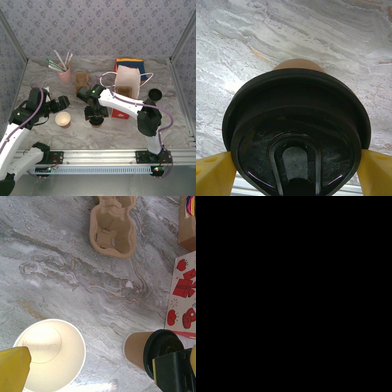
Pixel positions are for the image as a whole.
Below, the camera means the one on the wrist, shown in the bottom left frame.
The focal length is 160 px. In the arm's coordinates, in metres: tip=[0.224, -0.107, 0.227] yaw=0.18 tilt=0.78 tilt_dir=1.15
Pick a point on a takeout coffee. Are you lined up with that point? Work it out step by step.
Takeout coffee: pixel (137, 349)
Spot straight below the gripper: (50, 333)
Offset right in the image ≈ 0.148 m
Offset up in the image ≈ -0.031 m
Image right, in the arm's axes = (cos(yaw), sin(yaw)) = (cos(0.18), sin(0.18)) = (0.984, 0.179)
Image up, in the arm's axes = (-sin(yaw), cos(yaw)) = (-0.179, 0.984)
Move = offset right * image right + offset up * image up = 0.148 * (0.984, 0.179) + (-0.031) * (-0.179, 0.984) = (0.151, -0.004) m
Target = tip + move = (0.224, -0.107) + (0.151, -0.004) = (0.375, -0.111) m
Length of the move = sqrt(0.151^2 + (-0.004)^2) = 0.151 m
Lined up (within 0.02 m)? 0.151 >= 0.02, so no
